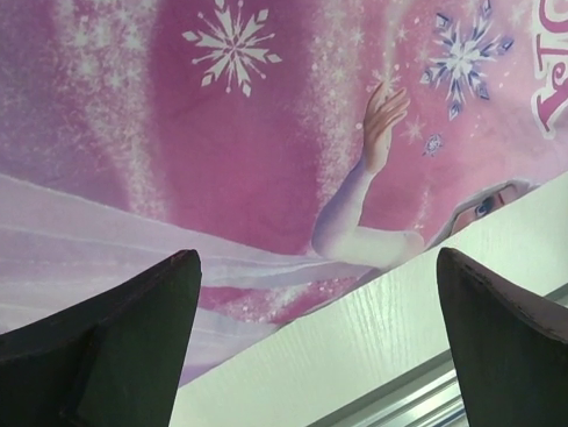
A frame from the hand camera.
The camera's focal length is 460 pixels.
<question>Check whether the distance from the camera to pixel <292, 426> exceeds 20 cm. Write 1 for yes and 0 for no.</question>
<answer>1</answer>
